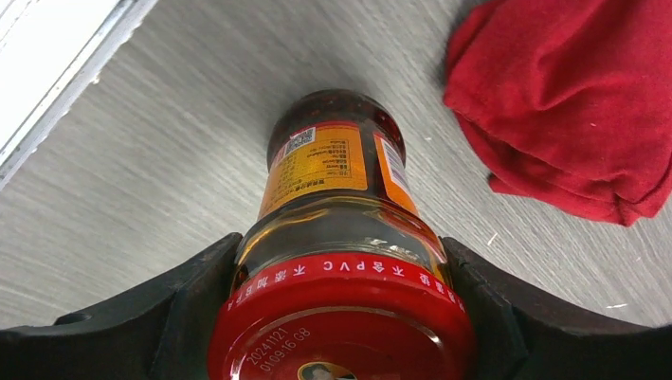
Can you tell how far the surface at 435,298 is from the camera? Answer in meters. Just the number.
0.082
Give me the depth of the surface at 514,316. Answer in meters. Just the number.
0.074
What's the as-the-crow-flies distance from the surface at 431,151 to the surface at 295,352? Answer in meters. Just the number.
0.172
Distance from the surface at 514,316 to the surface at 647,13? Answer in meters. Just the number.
0.184
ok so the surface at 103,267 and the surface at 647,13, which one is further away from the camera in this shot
surface at 103,267
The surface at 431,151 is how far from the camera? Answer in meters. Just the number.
0.236
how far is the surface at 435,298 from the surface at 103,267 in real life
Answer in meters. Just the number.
0.203
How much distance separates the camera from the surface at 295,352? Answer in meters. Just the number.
0.087
